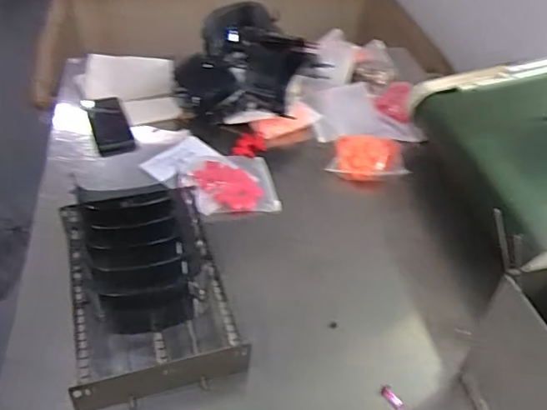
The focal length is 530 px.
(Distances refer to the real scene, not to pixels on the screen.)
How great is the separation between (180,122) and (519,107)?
2.138 feet

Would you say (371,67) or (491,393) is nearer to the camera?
(491,393)

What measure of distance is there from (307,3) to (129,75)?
96.6cm

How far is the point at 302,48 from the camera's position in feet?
3.598

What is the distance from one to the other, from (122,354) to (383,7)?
1.579 meters

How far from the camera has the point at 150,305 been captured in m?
0.669

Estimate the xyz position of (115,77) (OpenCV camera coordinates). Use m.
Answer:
(-0.331, -0.267, 1.108)

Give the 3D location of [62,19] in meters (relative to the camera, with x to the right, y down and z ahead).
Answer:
(-0.665, -0.586, 1.668)

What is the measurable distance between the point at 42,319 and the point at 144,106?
0.497 meters

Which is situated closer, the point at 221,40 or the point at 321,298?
the point at 321,298

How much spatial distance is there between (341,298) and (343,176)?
275mm

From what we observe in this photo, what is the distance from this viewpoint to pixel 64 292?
0.837 m

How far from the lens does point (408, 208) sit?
2.914ft

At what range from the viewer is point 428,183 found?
0.908m

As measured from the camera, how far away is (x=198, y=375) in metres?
0.648

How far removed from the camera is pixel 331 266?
80.5 centimetres

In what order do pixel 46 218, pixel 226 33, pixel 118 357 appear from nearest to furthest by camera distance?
pixel 118 357
pixel 46 218
pixel 226 33

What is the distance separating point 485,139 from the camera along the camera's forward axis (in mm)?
906

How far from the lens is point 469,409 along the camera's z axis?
659mm

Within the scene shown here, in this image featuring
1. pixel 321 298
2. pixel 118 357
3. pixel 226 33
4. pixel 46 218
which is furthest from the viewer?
pixel 226 33

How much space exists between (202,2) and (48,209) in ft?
4.099

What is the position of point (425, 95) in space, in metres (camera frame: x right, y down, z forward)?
(0.293, -0.211, 1.016)

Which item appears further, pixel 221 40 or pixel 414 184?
pixel 221 40
